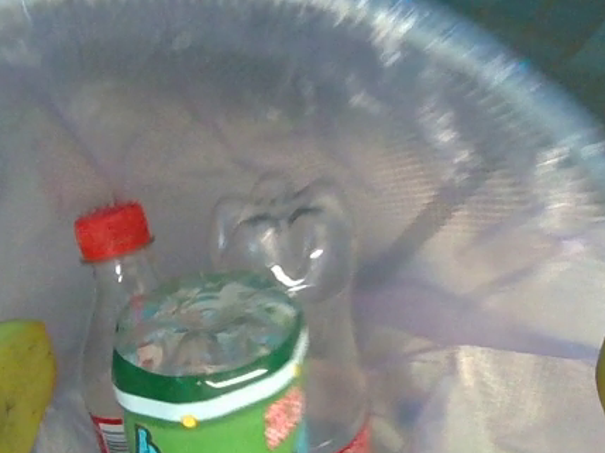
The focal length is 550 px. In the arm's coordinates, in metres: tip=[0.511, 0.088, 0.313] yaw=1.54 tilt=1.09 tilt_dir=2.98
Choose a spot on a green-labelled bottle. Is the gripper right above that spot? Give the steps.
Green-labelled bottle: pixel (210, 380)
Where the gripper would land: (256, 422)
Offset right in the picture ≈ -0.014 m
Offset up in the picture ≈ 0.010 m
Picture right, in the arm's axes = (cos(yaw), sin(yaw)) = (cos(1.54), sin(1.54)) = (0.031, 1.000)
Picture up, in the arm's axes = (-sin(yaw), cos(yaw)) = (-1.000, 0.031)
Move = offset right * picture right + offset up * picture up = -0.014 * (0.031, 1.000) + 0.010 * (-1.000, 0.031) = (-0.010, -0.014) m
Goal = tip + move = (0.511, 0.088) + (-0.010, -0.014) = (0.501, 0.074) m
Distance to move = sqrt((-0.010)^2 + (-0.014)^2) = 0.017 m
Lined up (within 0.02 m)? 0.017 < 0.02, so yes
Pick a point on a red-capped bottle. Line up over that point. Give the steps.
Red-capped bottle: pixel (112, 239)
Where the gripper would land: (256, 422)
Offset right in the picture ≈ -0.058 m
Offset up in the picture ≈ 0.074 m
Picture right, in the arm's axes = (cos(yaw), sin(yaw)) = (cos(1.54), sin(1.54)) = (0.031, 1.000)
Picture up, in the arm's axes = (-sin(yaw), cos(yaw)) = (-1.000, 0.031)
Move = offset right * picture right + offset up * picture up = -0.058 * (0.031, 1.000) + 0.074 * (-1.000, 0.031) = (-0.076, -0.056) m
Goal = tip + move = (0.511, 0.088) + (-0.076, -0.056) = (0.435, 0.032) m
Distance to move = sqrt((-0.076)^2 + (-0.056)^2) = 0.094 m
Lined up before moving (within 0.02 m)? 0.094 >= 0.02, so no
